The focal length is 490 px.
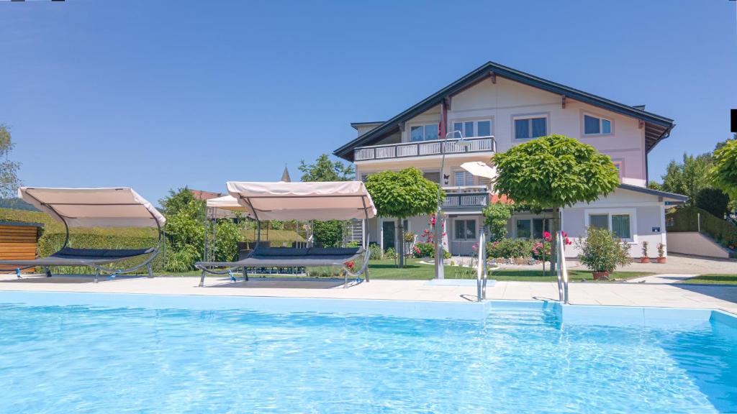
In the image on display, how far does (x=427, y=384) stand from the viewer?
491 cm

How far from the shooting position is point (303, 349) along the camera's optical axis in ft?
20.5

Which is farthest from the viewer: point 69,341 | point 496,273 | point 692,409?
point 496,273

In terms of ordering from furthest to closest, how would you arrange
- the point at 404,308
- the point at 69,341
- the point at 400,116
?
1. the point at 400,116
2. the point at 404,308
3. the point at 69,341

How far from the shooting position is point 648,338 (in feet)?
21.6

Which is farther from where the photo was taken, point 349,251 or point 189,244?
point 189,244

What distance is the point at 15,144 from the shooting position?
1485 inches

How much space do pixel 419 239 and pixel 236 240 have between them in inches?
509

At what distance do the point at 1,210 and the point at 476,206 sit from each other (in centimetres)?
2070

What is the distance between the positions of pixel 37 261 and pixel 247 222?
51.6 ft

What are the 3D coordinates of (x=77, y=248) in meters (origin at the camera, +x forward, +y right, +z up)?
(14.69, -8.78, -1.25)

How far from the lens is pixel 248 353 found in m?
6.12

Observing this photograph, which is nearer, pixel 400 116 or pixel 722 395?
pixel 722 395

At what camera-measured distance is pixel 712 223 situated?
89.7 feet

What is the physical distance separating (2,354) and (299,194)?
6560 mm

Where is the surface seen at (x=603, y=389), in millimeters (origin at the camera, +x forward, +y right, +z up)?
(4730, 2284, -1773)

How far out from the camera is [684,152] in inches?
1489

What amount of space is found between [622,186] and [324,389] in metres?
22.6

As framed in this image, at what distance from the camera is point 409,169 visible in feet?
63.3

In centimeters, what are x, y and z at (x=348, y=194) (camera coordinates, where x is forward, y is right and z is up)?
(1162, -47, 30)

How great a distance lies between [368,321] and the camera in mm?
7809

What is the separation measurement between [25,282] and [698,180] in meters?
37.4

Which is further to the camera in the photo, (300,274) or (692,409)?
(300,274)
